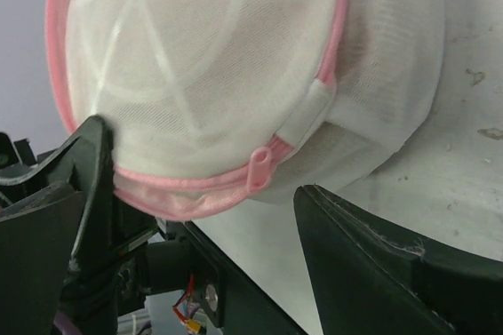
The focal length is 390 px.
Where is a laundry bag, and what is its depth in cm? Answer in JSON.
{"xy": [245, 40], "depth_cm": 14.4}
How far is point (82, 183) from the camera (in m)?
0.196
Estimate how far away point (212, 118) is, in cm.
15.5
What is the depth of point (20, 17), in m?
0.653
